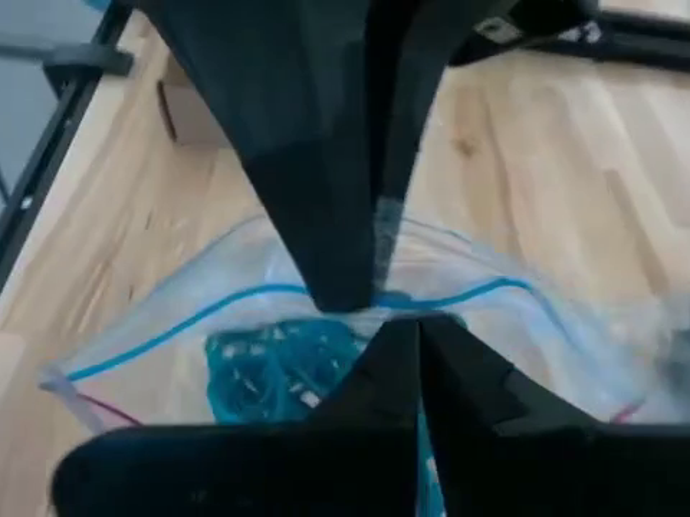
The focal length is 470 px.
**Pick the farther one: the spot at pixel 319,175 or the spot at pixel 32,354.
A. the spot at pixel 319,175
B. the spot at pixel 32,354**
B

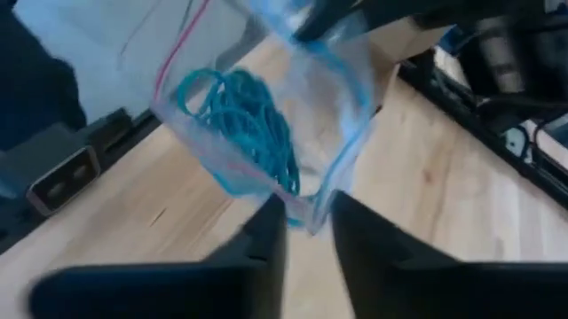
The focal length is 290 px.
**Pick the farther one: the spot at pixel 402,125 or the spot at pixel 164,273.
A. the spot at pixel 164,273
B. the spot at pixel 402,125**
B

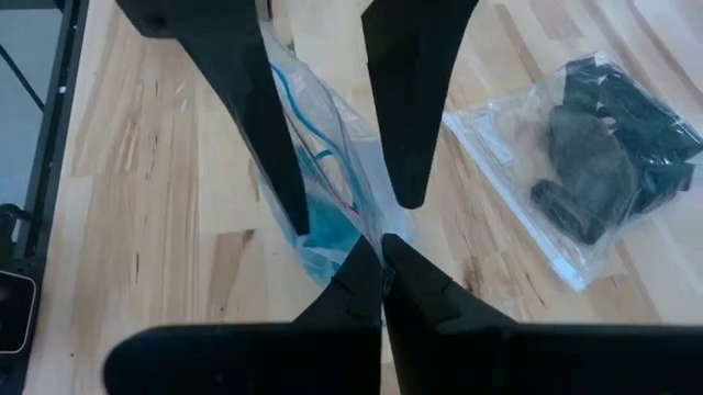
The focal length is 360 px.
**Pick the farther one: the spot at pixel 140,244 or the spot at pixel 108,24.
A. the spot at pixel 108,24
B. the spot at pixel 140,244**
A

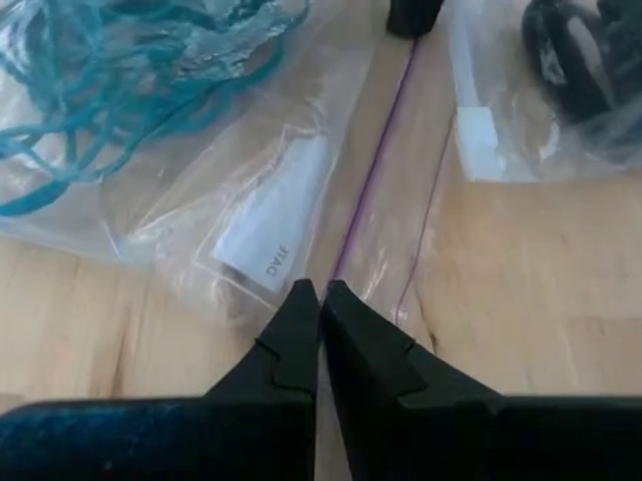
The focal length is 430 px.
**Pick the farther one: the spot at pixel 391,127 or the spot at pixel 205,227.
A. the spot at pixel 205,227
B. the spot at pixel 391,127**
B

